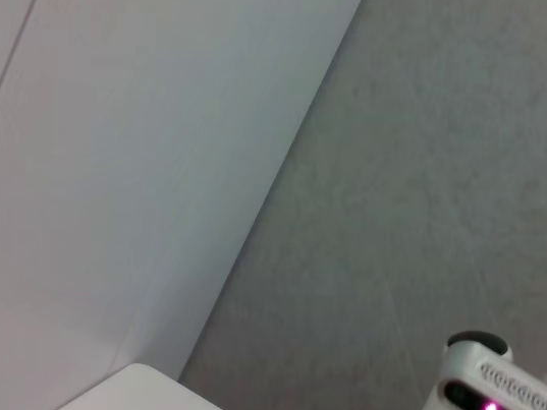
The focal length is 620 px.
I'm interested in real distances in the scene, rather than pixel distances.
Between pixel (x=284, y=268) and pixel (x=43, y=10), how far is it? -> Approximately 73.3 centimeters
Quick one: depth of pixel (x=442, y=212)? -> Approximately 96.8 centimeters
Work out how far pixel (x=283, y=137) is from pixel (x=381, y=315). -> Approximately 33.5 centimeters
Estimate the real-world distance between pixel (x=224, y=68) and pixel (x=26, y=316). -> Approximately 29.3 centimeters
Tell me the distance from the camera to pixel (x=26, y=316). -> Approximately 50.2 centimeters
Which one's nearer, pixel (x=381, y=315) or pixel (x=43, y=10)? -> Pixel (x=43, y=10)
Figure out whether pixel (x=283, y=137) or pixel (x=224, y=68) is nearer the camera. -> Pixel (x=224, y=68)
